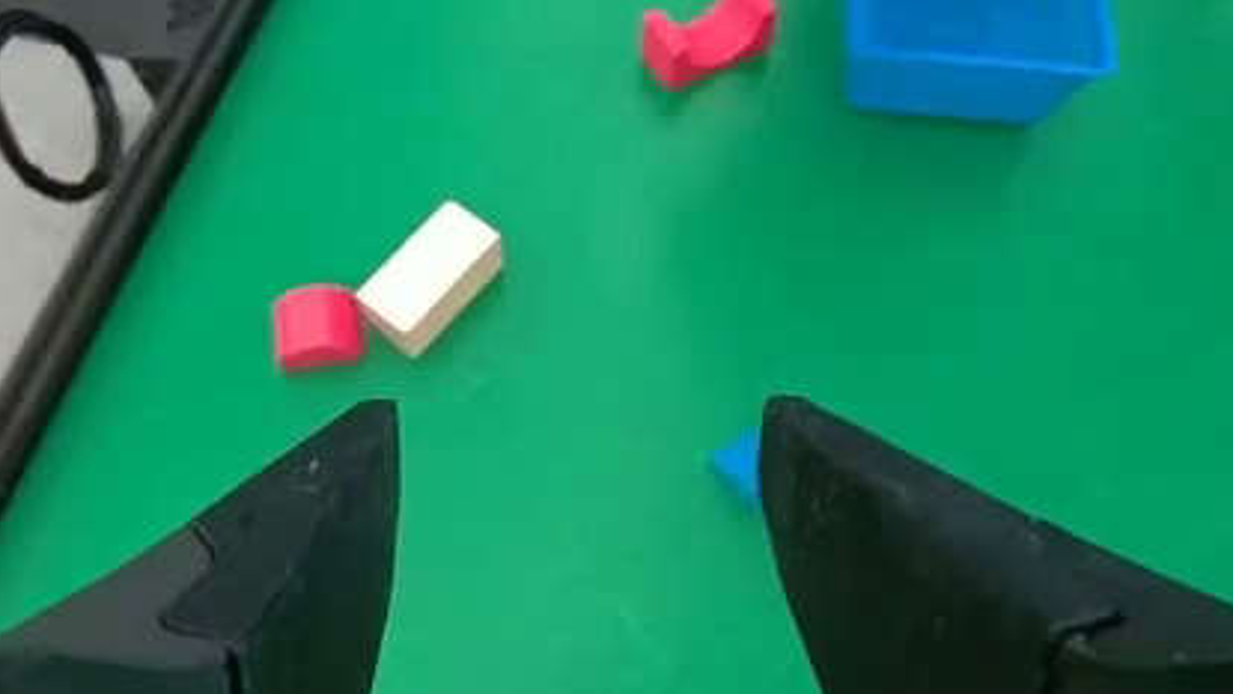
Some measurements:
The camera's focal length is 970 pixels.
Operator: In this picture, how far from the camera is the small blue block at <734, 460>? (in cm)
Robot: 38.7
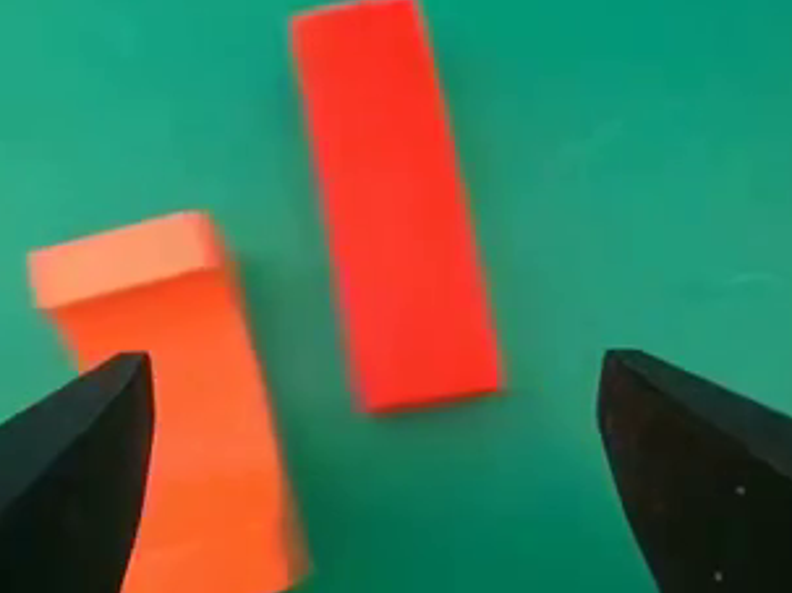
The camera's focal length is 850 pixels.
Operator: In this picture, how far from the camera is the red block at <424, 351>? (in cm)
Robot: 14.8
